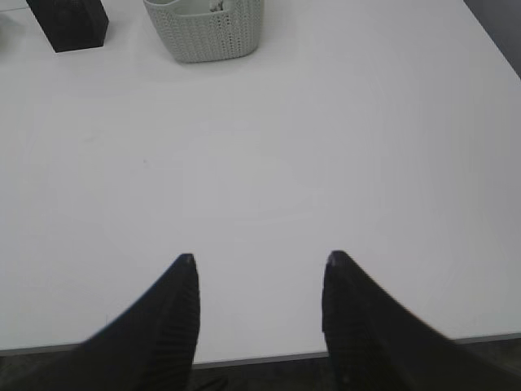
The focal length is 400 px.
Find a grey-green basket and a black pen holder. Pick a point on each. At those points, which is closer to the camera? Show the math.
Grey-green basket: at (207, 37), depth: about 50.8 cm
Black pen holder: at (69, 24), depth: about 56.7 cm
Compare the depths: 50.8 < 56.7
Closer to the camera: grey-green basket
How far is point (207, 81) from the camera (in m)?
0.53
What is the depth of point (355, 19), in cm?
58.0
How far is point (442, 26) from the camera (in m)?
0.55
